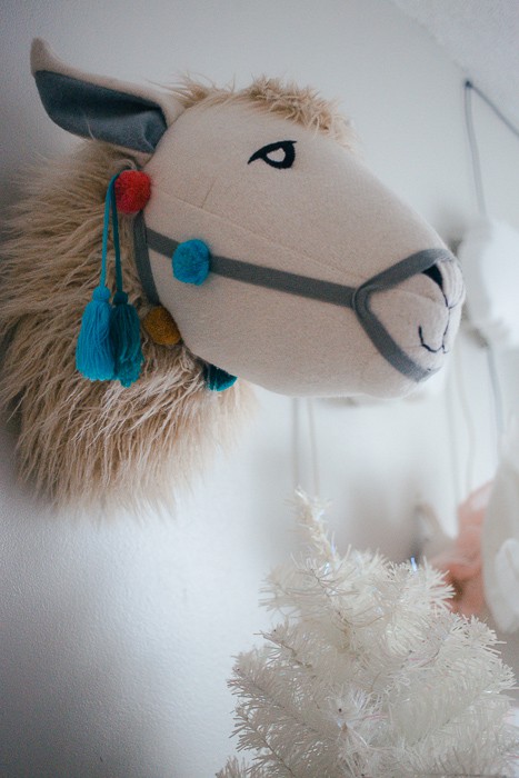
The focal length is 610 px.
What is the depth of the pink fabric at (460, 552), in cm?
101.6
